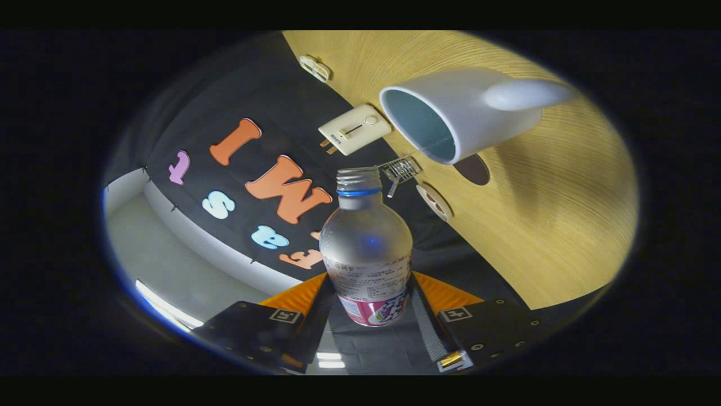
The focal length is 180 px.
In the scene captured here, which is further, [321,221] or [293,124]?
[321,221]

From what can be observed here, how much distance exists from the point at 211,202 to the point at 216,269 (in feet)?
3.921

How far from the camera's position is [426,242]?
1.378 m

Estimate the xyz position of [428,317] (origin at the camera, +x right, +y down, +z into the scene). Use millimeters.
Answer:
(32, 61, 73)

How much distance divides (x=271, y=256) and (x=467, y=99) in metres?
1.397

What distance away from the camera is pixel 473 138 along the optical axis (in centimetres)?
8.6

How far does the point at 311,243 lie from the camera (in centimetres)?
117.3

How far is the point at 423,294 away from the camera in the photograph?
0.097m

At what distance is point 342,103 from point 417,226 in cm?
103.8

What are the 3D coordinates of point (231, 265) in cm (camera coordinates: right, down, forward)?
(-132.4, 62.2, 140.3)

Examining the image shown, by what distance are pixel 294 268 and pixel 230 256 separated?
68.5cm

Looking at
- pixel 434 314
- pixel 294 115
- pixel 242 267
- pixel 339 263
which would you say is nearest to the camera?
pixel 434 314

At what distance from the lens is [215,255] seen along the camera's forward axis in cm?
126.9

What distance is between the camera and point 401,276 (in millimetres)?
111

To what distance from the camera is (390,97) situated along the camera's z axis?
0.368ft

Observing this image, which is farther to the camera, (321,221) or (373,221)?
(321,221)

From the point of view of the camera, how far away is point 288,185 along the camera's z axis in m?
0.853

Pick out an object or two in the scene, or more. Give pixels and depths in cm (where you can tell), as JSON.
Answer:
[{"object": "dark round coaster", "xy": [474, 170]}, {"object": "wooden table", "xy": [552, 225]}, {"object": "white cup", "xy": [462, 113], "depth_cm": 7.5}, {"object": "tiny wire shopping cart", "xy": [401, 168]}, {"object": "clear bottle", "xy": [366, 242]}]
